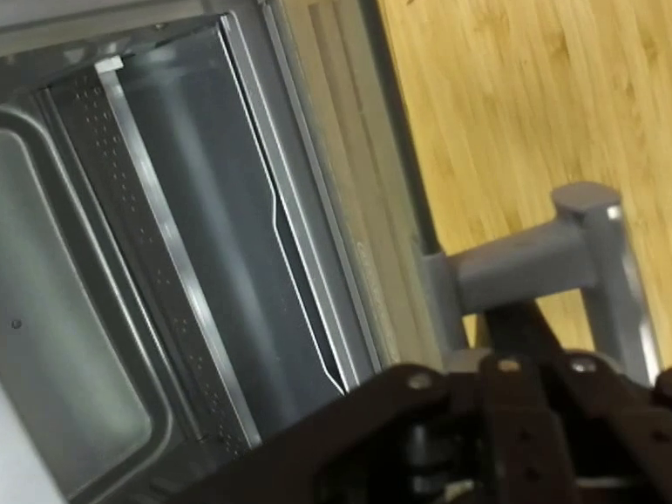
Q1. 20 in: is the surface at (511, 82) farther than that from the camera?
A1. No

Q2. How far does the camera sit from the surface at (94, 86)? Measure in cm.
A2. 38 cm

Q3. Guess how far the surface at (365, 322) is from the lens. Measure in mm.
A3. 345 mm

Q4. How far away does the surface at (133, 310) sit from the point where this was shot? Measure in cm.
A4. 52 cm

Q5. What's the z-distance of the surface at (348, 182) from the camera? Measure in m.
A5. 0.32 m

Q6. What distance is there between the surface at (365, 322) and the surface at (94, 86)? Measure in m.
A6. 0.21 m

